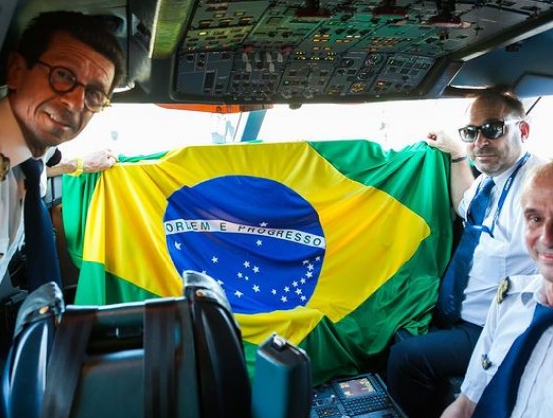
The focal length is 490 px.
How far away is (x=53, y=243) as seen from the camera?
1.63 m

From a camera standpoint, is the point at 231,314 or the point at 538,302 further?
the point at 538,302

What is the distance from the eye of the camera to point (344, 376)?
8.28 ft

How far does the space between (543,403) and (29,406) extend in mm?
1241

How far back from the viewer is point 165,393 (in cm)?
74

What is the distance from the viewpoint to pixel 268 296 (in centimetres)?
268

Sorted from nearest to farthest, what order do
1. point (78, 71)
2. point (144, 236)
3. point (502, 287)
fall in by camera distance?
point (78, 71), point (502, 287), point (144, 236)

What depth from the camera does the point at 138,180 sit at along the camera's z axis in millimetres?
2665

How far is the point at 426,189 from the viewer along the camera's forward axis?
290 centimetres

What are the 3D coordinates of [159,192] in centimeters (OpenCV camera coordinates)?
(-65, -9, 269)

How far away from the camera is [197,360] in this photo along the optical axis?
2.56ft

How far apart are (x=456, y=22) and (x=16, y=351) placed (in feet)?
5.26

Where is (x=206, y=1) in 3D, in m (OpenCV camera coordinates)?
(-0.20, -0.58, 1.35)

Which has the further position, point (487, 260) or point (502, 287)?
point (487, 260)

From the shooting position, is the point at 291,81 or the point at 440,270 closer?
the point at 291,81

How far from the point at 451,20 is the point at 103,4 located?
1120 millimetres

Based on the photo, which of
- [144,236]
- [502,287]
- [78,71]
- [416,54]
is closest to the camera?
[78,71]

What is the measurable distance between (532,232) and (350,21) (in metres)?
0.89

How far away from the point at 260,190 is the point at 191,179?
1.31ft

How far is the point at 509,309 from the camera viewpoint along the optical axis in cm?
158

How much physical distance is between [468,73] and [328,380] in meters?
1.70

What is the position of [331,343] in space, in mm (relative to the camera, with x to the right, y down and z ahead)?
(282, 689, 2534)

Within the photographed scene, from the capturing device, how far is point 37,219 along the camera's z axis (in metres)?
1.55
